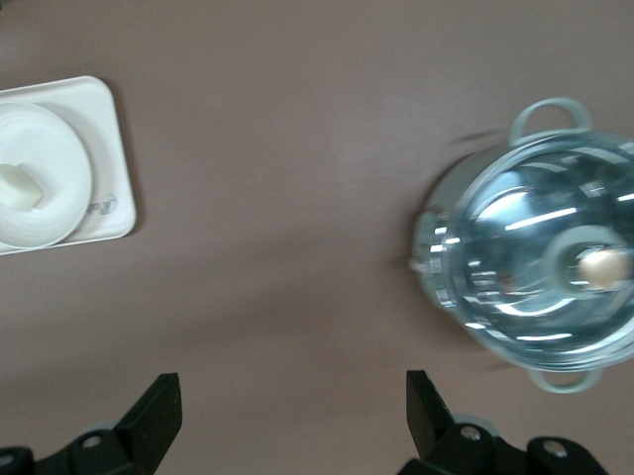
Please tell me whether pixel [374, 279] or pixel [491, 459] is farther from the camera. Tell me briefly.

Pixel [374, 279], it's more distant.

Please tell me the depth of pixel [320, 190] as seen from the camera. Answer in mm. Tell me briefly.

Somewhere near 517 mm.

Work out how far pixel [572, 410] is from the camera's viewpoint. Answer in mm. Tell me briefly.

About 537 mm.

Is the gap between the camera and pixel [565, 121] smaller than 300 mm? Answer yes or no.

No

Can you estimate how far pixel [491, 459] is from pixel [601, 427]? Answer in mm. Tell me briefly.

Estimated: 606 mm.

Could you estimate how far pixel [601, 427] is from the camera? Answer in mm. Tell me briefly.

The depth is 538 mm.

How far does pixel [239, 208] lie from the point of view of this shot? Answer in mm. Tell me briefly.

528 mm or so.

